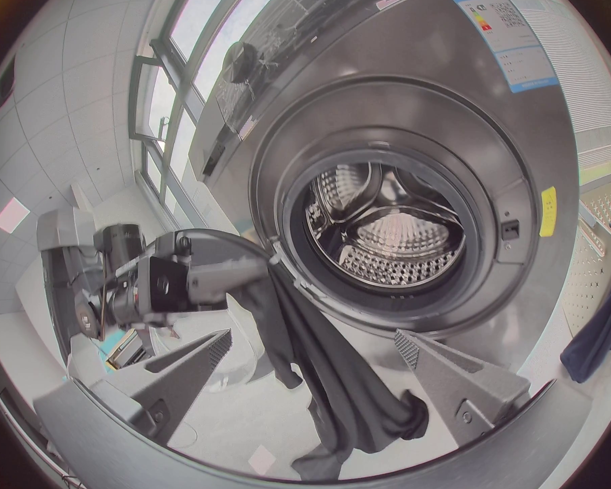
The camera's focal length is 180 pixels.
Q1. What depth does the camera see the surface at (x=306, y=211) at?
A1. 36.1 cm or so.

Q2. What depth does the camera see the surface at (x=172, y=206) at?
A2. 290.5 cm or so.

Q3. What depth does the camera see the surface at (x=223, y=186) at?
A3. 34.2 cm or so.

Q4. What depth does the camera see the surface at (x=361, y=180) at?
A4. 47.7 cm or so.

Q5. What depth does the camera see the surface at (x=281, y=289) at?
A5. 14.3 cm or so.

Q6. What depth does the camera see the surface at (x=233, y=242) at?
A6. 33.8 cm or so.

